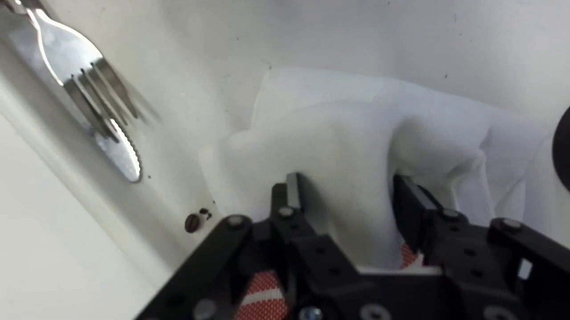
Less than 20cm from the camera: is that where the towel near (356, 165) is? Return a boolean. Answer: true
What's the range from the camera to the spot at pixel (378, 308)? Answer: It's roughly 7.4cm from the lens.
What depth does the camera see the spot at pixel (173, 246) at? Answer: The camera is 18.5cm from the spot at pixel (173, 246).
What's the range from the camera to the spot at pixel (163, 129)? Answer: Roughly 18.5cm.
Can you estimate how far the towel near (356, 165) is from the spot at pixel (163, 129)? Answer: I'd say 11.2cm.
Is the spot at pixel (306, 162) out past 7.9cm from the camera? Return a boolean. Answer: true
